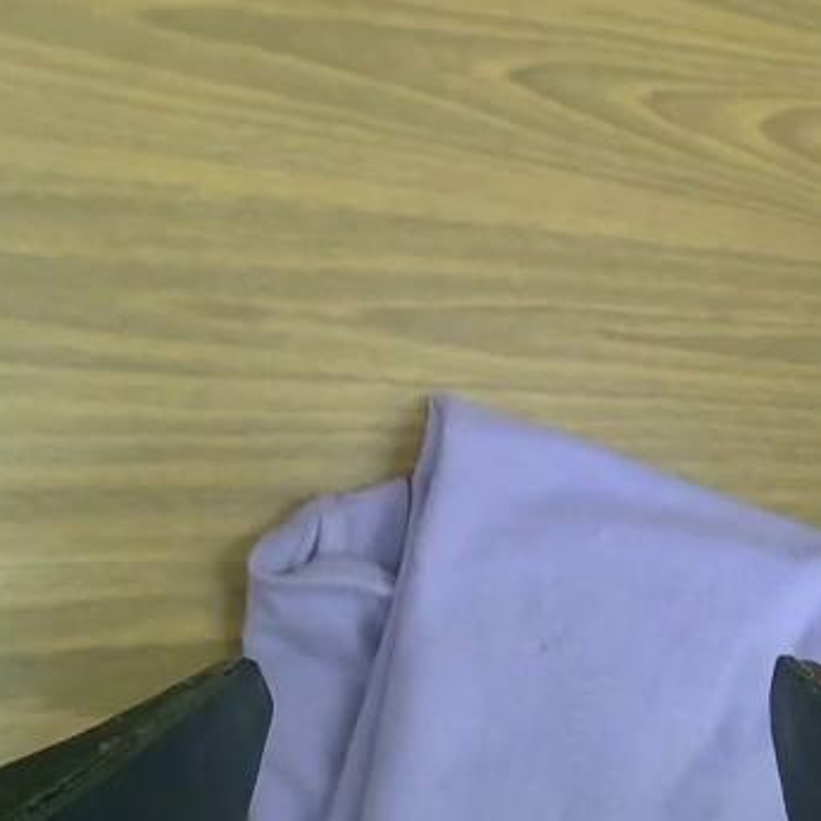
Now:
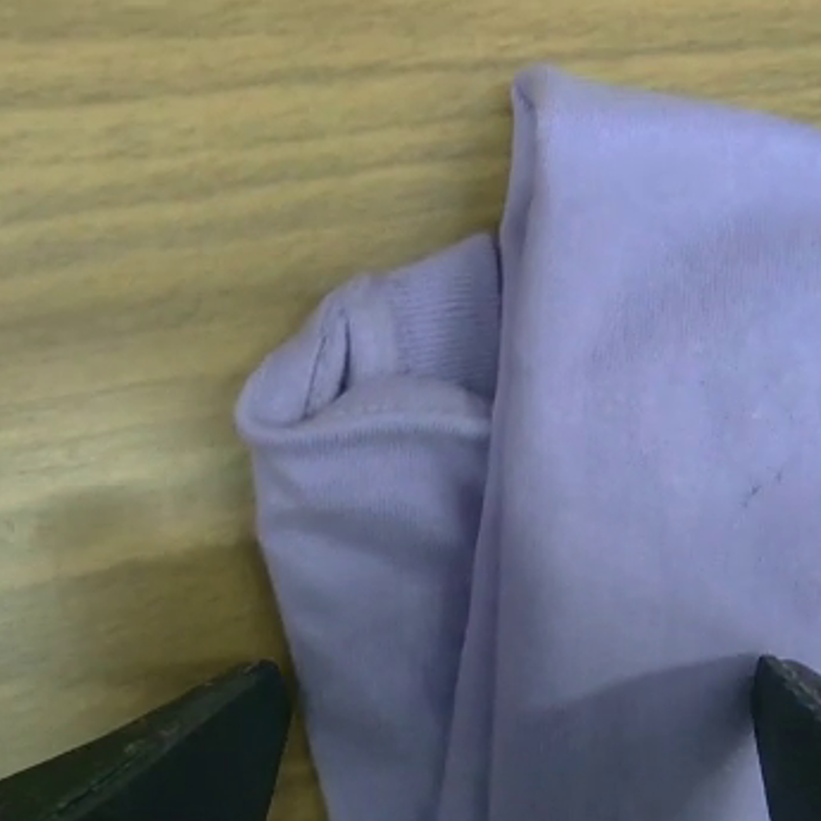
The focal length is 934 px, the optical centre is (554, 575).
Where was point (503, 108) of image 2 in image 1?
[421, 409]
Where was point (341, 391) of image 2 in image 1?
[310, 558]
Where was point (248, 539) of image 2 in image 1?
[233, 638]
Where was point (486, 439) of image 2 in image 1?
[390, 598]
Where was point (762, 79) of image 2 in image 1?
[575, 412]
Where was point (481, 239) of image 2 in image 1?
[401, 482]
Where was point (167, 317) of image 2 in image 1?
[206, 500]
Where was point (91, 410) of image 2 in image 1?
[149, 547]
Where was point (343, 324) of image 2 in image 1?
[317, 520]
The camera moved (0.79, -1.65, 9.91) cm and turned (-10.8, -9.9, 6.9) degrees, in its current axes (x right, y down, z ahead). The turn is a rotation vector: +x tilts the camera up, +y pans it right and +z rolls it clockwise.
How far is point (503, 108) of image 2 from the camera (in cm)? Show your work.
In image 1: (421, 409)
Lens distortion: small
With the camera's turn undone = (421, 409) rotated by (10.8, 9.9, -6.9) degrees = (550, 230)
Disparity in y = 230 − 108 = 122 px
Pixels from centre = 230 − 575 = -345 px
Depth = (focal length × move down − pixels from centre × move ahead) ÷ disparity = (934 × (-1.65) − (-345) × 9.91) ÷ 122 = (-1541.1 − (-3418.95)) ÷ 122 = 1877.85 ÷ 122 = 15.4 cm
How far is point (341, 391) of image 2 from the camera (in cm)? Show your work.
In image 1: (310, 558)
Lens distortion: small
With the camera's turn undone = (310, 558) rotated by (10.8, 9.9, -6.9) degrees = (463, 402)
Disparity in x = 463 − 341 = 122 px
Pixels from centre = 463 − 554 = -91 px
Depth = (focal length × move right − pixels from centre × move ahead) ÷ disparity = (934 × 0.79 − (-91) × 9.91) ÷ 122 = (737.86 − (-901.81)) ÷ 122 = 1639.67 ÷ 122 = 13.4 cm
